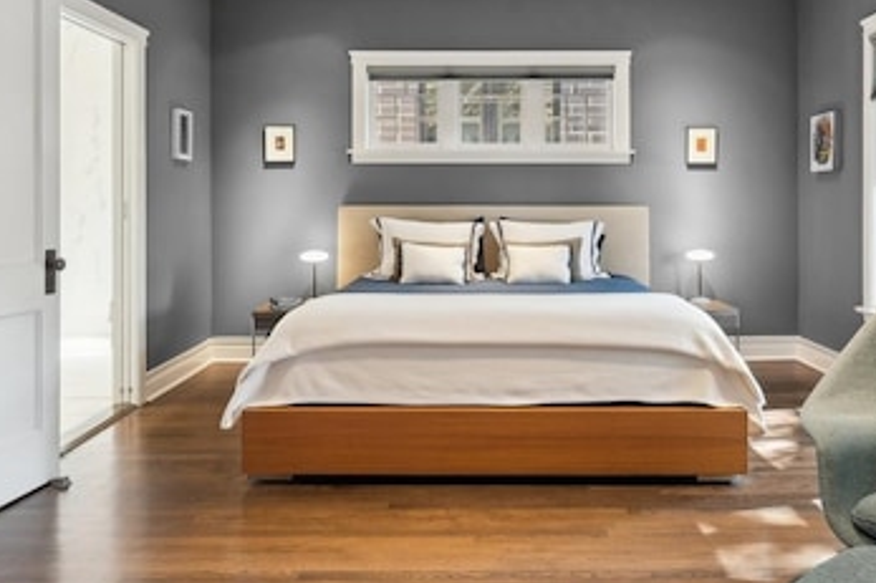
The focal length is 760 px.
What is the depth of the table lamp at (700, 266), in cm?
514.3
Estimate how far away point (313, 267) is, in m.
5.02
